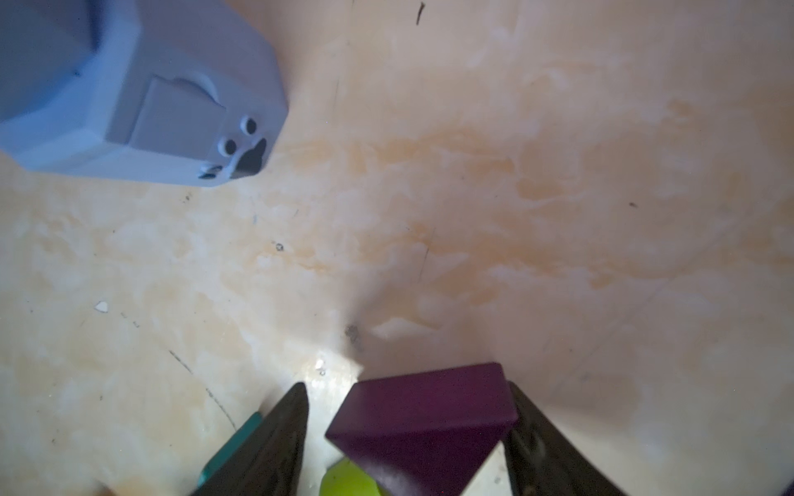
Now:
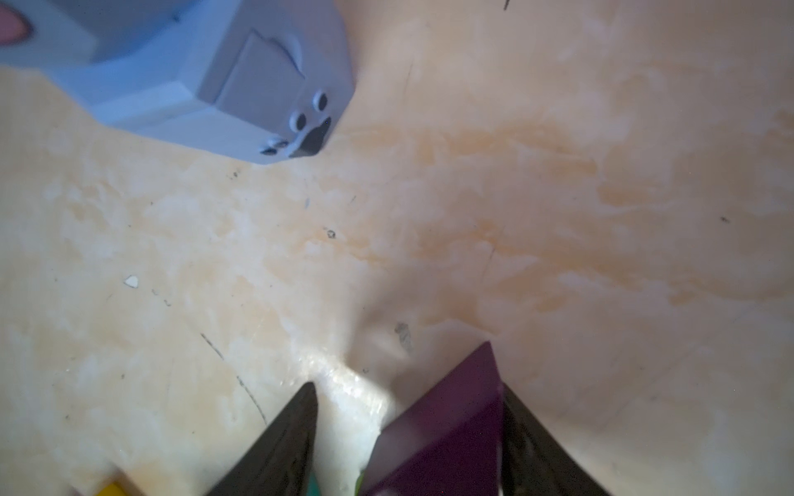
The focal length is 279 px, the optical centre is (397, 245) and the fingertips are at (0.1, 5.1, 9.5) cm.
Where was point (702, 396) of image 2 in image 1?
[628, 372]
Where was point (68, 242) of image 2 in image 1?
[40, 274]
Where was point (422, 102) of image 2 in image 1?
[351, 117]
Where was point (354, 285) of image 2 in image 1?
[304, 293]
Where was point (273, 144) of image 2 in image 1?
[207, 170]
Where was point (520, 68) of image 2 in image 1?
[436, 77]
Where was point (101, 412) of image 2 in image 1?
[85, 433]
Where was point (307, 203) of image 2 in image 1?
[255, 220]
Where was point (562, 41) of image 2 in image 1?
[471, 48]
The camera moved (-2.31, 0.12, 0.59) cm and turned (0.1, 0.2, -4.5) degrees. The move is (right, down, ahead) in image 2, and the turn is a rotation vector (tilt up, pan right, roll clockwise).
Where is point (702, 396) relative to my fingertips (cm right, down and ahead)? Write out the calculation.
In image 1: (628, 372)
Lens distortion: small
Without the rotation = (628, 372) rotated by (-0.1, -0.2, 4.5) degrees = (616, 390)
Parallax in x = 616 - 702 = -86 px
Pixels from centre = 616 - 397 = 219 px
Depth = (focal length * move right - pixels from centre * move ahead) / parallax = (279 * (-2.31) - 219 * 0.59) / (-86) = (-644.49 - 129.21) / (-86) = -773.7 / (-86) = 9.0 cm
Right of the camera ~ 9.9 cm
Down from the camera ~ 4.6 cm
From the fingertips = (right, down, depth) - fingertips = (9.9, 4.6, 9.0) - (0.1, 5.1, 9.5) = (9.8, -0.5, -0.5) cm
Is that point where the fingertips would close? no
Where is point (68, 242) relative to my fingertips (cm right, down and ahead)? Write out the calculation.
In image 1: (40, 274)
Lens distortion: small
Without the rotation = (40, 274) rotated by (-0.1, -0.2, 4.5) degrees = (36, 246)
Parallax in x = 36 - 68 = -32 px
Pixels from centre = 36 - 397 = -361 px
Depth = (focal length * move right - pixels from centre * move ahead) / parallax = (279 * (-2.31) - (-361) * 0.59) / (-32) = (-644.49 - (-212.99)) / (-32) = -431.5 / (-32) = 13.5 cm
Right of the camera = (x - centre x) * depth / focal length = (68 - 397) * 13.5 / 279 = -15.9 cm
Down from the camera = (y - centre y) * depth / focal length = (242 - 245) * 13.5 / 279 = -0.1 cm
From the fingertips = (right, down, depth) - fingertips = (-15.9, -0.1, 13.5) - (0.1, 5.1, 9.5) = (-16.0, -5.2, 4.0) cm
Is that point where the fingertips would close? no
